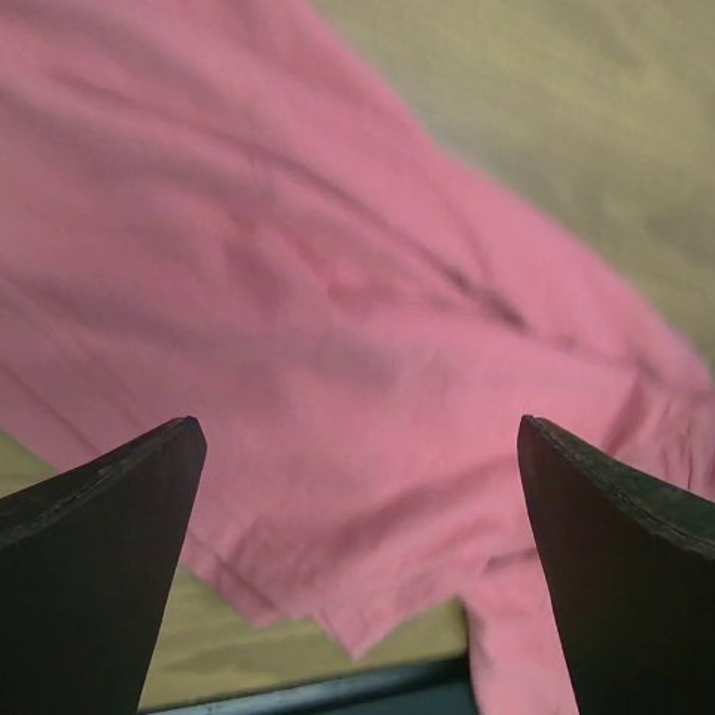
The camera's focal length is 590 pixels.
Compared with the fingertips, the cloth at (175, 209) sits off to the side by 6.1 cm left.
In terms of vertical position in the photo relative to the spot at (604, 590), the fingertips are further up.
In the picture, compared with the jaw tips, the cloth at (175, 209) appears higher.
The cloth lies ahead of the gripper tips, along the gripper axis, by 7.7 cm.
